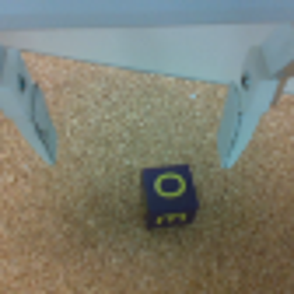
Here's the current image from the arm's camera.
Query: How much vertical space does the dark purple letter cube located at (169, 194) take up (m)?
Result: 0.034 m
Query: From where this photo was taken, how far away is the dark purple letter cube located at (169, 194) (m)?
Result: 0.257 m
